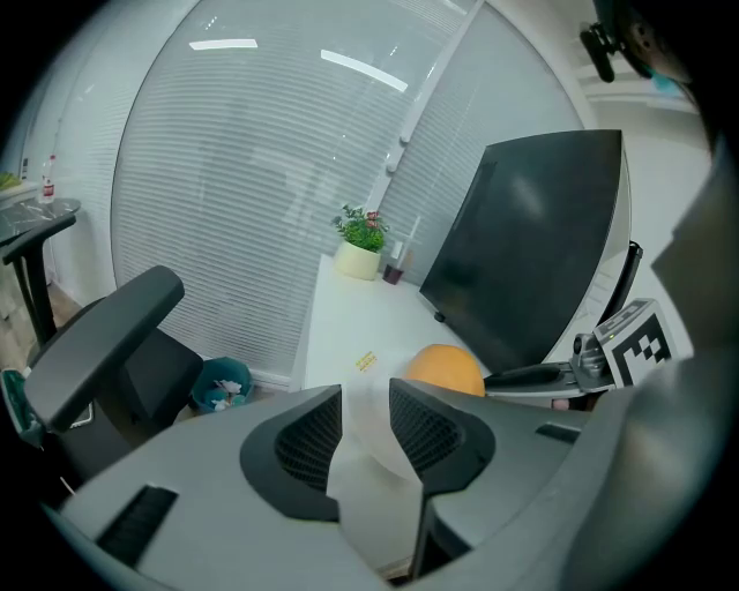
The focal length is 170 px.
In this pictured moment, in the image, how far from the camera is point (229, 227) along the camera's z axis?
0.440m

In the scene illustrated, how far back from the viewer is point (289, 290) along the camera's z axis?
1.875ft

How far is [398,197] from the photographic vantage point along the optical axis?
0.516 metres

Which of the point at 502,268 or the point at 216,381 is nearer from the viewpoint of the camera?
the point at 502,268

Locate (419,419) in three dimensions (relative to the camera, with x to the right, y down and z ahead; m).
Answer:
(0.026, 0.064, 0.078)

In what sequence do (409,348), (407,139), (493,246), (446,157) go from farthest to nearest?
1. (446,157)
2. (407,139)
3. (493,246)
4. (409,348)

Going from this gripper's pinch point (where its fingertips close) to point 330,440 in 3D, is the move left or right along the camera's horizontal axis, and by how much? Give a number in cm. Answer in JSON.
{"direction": "left", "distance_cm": 3.1}

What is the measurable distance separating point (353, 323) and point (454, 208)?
59.1 cm

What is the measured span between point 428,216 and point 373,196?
213 millimetres

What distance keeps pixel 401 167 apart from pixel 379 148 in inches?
3.57

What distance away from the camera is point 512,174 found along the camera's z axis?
25.6 cm

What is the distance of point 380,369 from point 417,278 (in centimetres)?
53.6

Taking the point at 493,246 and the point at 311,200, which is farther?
the point at 311,200

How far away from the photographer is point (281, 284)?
1.824ft

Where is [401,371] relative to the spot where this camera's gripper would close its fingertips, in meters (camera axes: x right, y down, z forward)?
(0.029, 0.036, 0.086)

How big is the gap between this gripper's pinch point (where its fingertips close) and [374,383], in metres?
0.065

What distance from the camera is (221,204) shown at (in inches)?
15.84

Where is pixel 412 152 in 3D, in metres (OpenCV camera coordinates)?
(0.136, -0.452, 0.452)

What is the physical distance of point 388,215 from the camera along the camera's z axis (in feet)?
1.763

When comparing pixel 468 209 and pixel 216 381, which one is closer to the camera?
pixel 468 209

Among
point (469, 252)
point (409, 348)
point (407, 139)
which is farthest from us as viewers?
point (407, 139)

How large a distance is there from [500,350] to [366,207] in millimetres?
498

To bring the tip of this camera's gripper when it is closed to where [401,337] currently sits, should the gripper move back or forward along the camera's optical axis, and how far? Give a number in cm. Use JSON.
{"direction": "forward", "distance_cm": 15.8}

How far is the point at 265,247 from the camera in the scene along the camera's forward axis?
1.624 feet

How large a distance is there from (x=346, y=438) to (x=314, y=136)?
2.096 ft

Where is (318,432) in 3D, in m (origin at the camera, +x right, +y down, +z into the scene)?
(-0.026, 0.069, 0.073)

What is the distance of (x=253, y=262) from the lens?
1.657 feet
